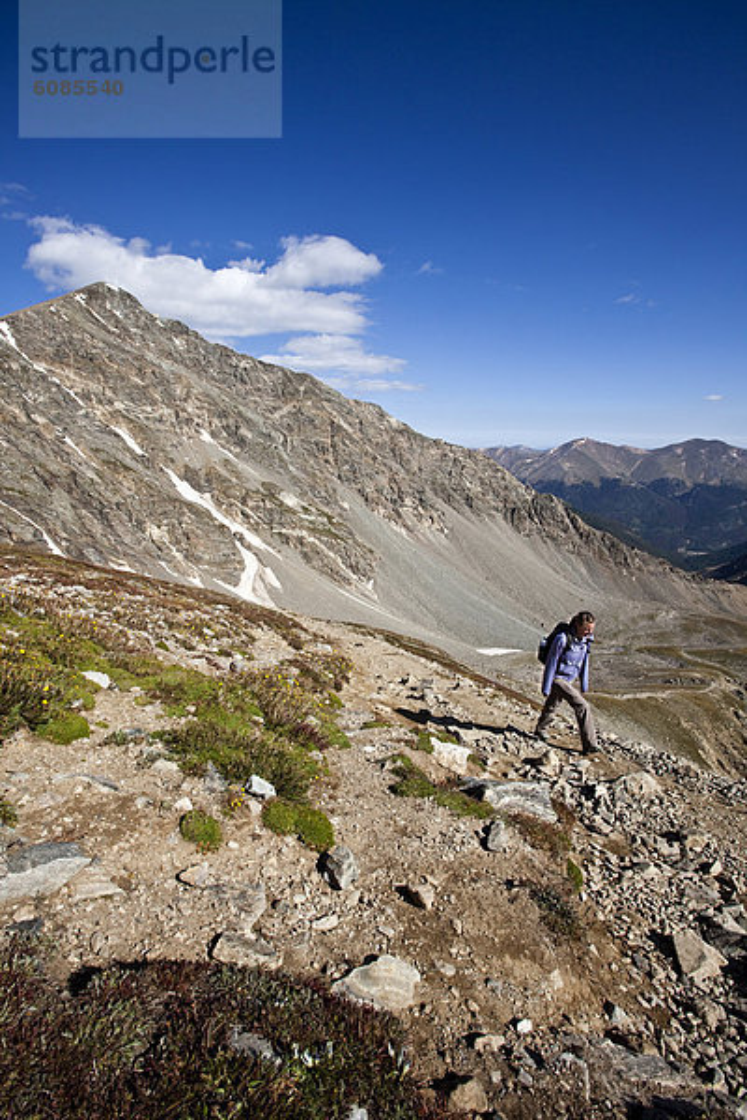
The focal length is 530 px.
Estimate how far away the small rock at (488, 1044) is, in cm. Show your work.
Opposite edges: (471, 1044), (505, 1042)
Physical span ~ 36.3 cm
Span in the image = sqrt((505 - 471)**2 + (1044 - 1042)**2) = 34 px
Distance from the camera = focal length * physical span / span in the image = 530 * 36.3 / 34 = 565.9 cm
